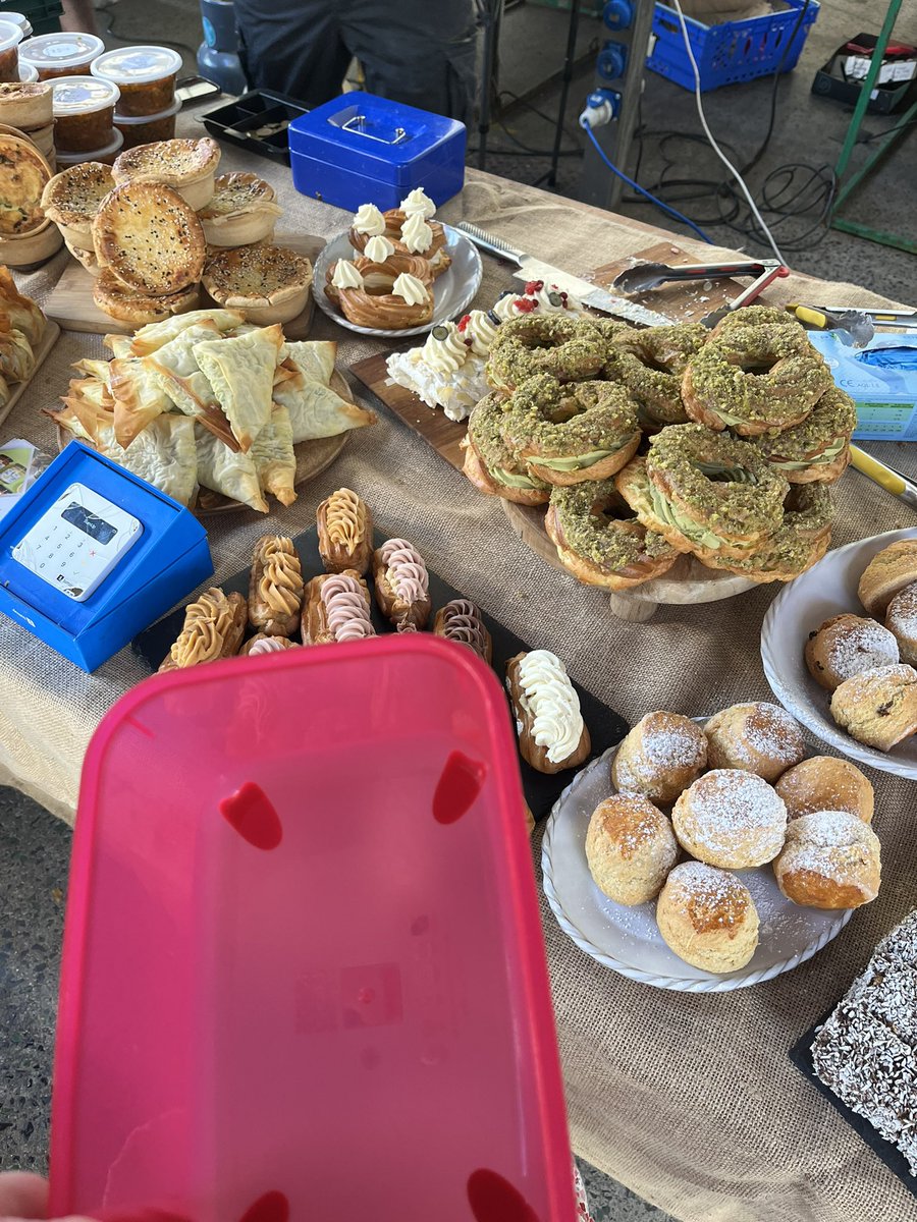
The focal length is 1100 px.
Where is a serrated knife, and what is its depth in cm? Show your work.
Location: (561, 280)
Opposite edges: (456, 226), (668, 324)
Apparent span = √((668 − 456)² + (324 − 226)²) = 234 px
True span ≈ 25.7 cm
Distance from the camera = focal length × true span ÷ apparent span = 1100 × 25.7 ÷ 234 = 120.8 cm
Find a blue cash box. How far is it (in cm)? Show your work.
Location: (375, 153)
Opposite edges: (289, 149), (464, 155)
Apparent span = √((464 − 289)² + (155 − 149)²) = 175 px
True span ≈ 21.1 cm
Distance from the camera = focal length × true span ÷ apparent span = 1100 × 21.1 ÷ 175 = 132.6 cm
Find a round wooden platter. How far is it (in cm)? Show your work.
Location: (302, 450)
Opposite edges: (60, 447), (346, 442)
Apparent span = √((346 − 60)² + (447 − 442)²) = 286 px
True span ≈ 28.2 cm
Distance from the camera = focal length × true span ÷ apparent span = 1100 × 28.2 ÷ 286 = 108.5 cm
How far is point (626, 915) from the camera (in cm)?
75.9
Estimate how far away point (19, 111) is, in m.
1.213
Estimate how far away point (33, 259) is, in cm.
130.1
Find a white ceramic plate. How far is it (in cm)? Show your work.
Location: (640, 925)
Opposite edges: (542, 854), (799, 964)
Apparent span = √((799 − 542)² + (964 − 854)²) = 280 px
True span ≈ 19.1 cm
Distance from the camera = focal length × true span ÷ apparent span = 1100 × 19.1 ÷ 280 = 75.0 cm
